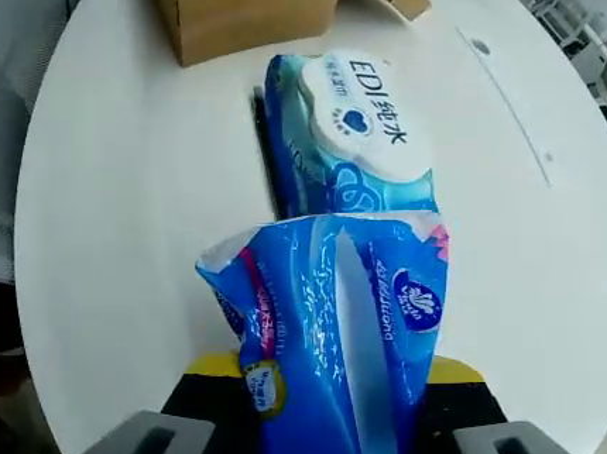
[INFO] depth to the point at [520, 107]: 12.8 in
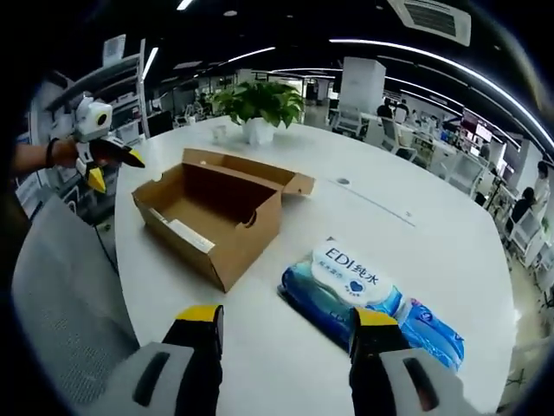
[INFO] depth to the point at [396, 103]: 161.8 in
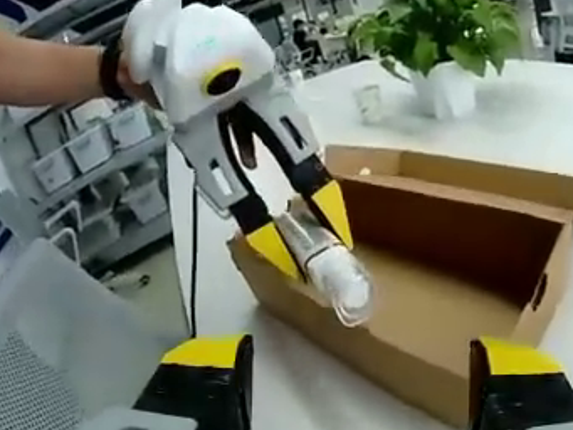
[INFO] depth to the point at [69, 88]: 11.0 in
